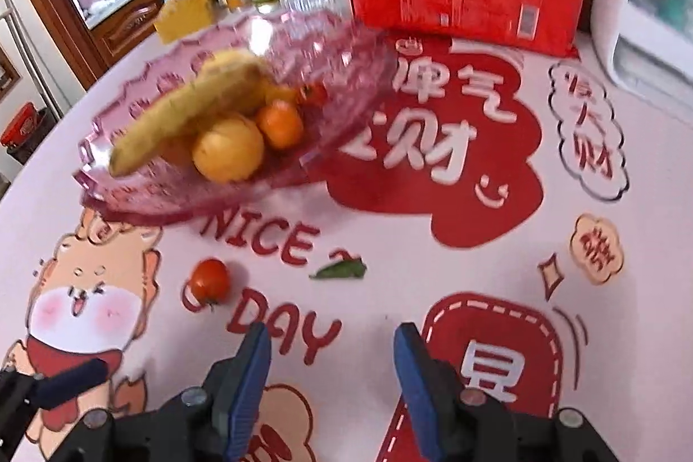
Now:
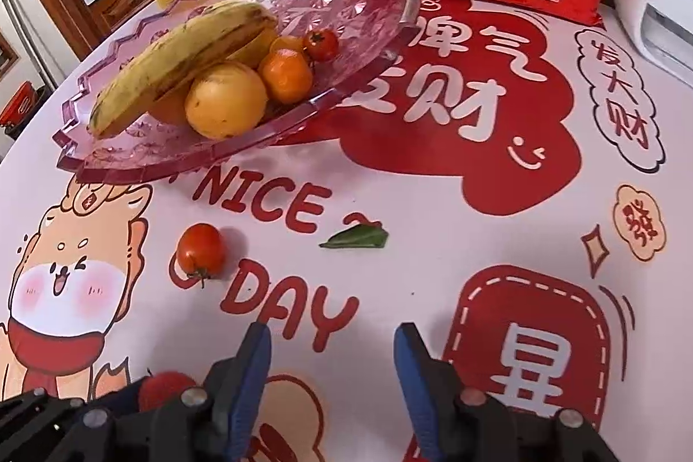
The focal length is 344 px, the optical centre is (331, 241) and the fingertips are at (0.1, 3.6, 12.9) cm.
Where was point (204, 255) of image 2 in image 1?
[212, 285]
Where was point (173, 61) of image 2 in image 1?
[183, 115]
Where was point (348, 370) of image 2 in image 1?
[333, 380]
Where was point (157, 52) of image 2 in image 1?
[169, 107]
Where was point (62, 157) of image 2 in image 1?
[86, 197]
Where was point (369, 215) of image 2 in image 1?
[351, 251]
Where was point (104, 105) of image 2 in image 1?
[123, 154]
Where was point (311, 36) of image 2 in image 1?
[302, 88]
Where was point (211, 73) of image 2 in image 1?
[214, 124]
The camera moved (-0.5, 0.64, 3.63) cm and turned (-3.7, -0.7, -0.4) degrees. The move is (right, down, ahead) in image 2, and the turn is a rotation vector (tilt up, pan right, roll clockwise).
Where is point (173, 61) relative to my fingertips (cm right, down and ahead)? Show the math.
Same point in image 1: (183, 115)
Lens distortion: too large to triangulate
Depth by eye ≈ 16.4 cm
Right of the camera ≈ -9.2 cm
Down from the camera ≈ -10.5 cm
Offset = (right, down, depth) - fingertips = (-9.2, -10.5, 16.4) - (0.1, 3.6, 12.9) = (-9.3, -14.1, 3.5) cm
Between the fingers? no
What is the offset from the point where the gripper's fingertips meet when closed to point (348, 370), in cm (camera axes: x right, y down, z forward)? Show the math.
Same point in image 1: (333, 380)
Lens distortion: too large to triangulate
Depth by eye ≈ 15.3 cm
Right of the camera ≈ 0.8 cm
Down from the camera ≈ 6.0 cm
Offset = (right, down, depth) - fingertips = (0.8, 6.0, 15.3) - (0.1, 3.6, 12.9) = (0.7, 2.4, 2.4) cm
Between the fingers? no
